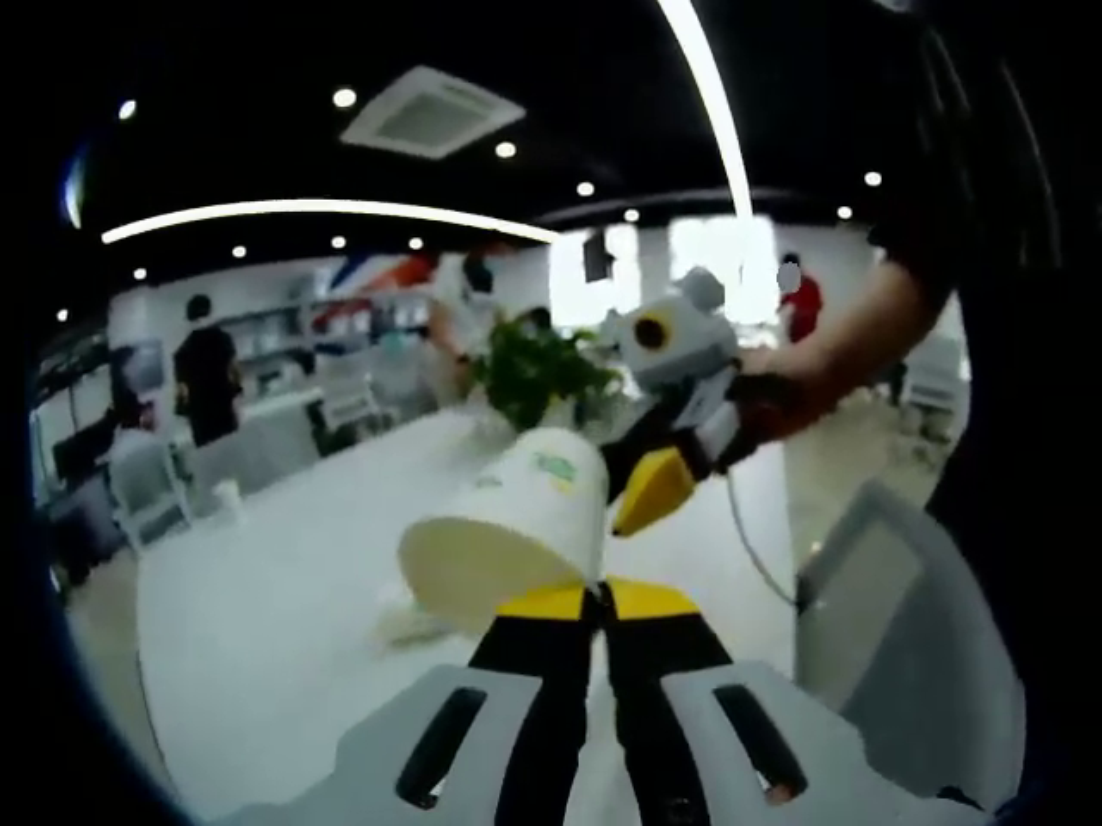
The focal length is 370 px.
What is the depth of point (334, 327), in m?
3.932
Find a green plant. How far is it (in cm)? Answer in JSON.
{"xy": [529, 369], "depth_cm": 80.0}
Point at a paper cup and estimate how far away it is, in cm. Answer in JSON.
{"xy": [522, 529], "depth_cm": 9.4}
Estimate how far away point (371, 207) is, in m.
2.821
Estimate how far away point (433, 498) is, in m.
0.680
